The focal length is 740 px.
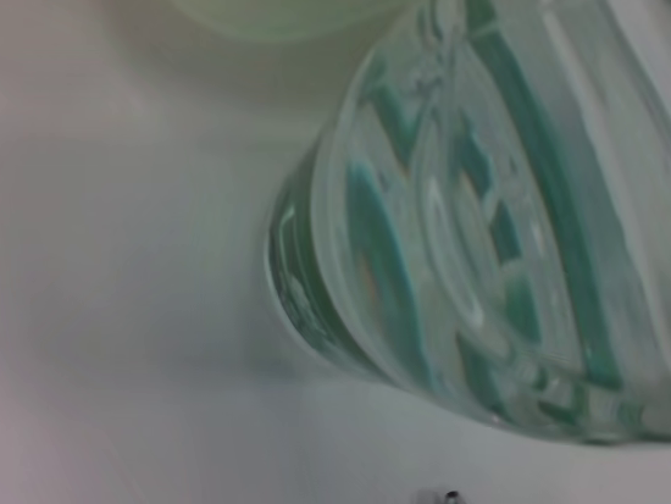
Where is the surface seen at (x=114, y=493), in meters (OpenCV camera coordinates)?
(-0.051, 0.056, 0.171)

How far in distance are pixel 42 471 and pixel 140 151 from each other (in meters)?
0.077

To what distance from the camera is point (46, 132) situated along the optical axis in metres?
0.176

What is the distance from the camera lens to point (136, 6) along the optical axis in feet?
0.600

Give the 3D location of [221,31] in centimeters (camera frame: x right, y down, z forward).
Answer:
(-2.8, -5.5, 18.6)

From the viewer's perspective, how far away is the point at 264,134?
0.186m

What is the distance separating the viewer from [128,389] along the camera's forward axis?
0.174 m

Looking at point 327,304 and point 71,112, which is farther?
point 71,112

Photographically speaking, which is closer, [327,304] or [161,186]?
[327,304]

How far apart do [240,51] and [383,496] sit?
4.55 inches

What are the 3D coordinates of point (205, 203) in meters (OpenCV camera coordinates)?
(-0.032, -0.012, 0.182)

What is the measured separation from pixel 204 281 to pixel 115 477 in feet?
0.162

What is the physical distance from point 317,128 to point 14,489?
0.111 m

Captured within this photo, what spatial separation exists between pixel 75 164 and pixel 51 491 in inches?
2.97

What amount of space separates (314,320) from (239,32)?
9.3cm

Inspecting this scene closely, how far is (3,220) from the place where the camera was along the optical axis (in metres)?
0.173

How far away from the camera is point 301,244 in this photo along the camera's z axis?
0.367 feet

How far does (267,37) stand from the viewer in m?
0.188

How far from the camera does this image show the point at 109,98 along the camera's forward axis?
0.180m

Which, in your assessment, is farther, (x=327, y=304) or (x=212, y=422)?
(x=212, y=422)

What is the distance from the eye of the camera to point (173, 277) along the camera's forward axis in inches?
7.03
